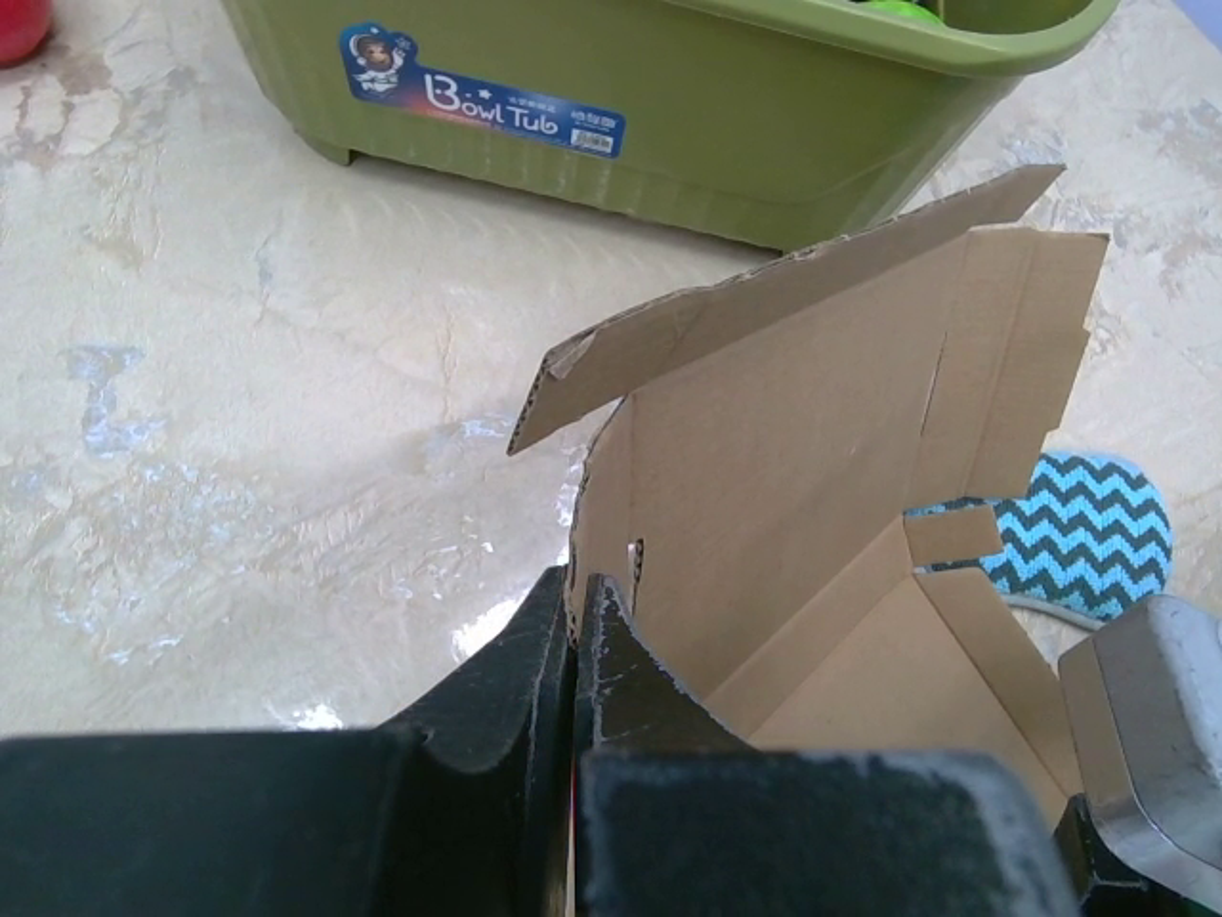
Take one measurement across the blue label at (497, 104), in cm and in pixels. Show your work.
True size ≈ 12.0 cm
Opposite edges: (342, 53), (621, 146)
Size in pixels = √((621 - 342)² + (146 - 53)²) = 294 px
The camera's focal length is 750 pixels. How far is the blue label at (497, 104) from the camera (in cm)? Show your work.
Distance from the camera = focal length · true size / size in pixels = 750 · 12.0 / 294 = 30.6 cm
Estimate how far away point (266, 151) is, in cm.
38.2
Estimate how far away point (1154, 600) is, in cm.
13.0
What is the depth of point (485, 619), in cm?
32.3
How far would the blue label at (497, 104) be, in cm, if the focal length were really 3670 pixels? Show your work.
Distance from the camera = focal length · true size / size in pixels = 3670 · 12.0 / 294 = 149.8 cm
